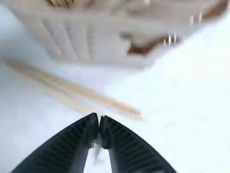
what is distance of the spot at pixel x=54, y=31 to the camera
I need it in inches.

~7 in

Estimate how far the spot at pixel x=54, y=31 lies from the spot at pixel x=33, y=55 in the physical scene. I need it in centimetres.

~12 cm

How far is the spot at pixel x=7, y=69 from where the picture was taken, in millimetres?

~276 mm

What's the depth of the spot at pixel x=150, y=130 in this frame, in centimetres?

~28 cm

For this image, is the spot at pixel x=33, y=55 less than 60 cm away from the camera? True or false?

true

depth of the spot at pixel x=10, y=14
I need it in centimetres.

~29 cm

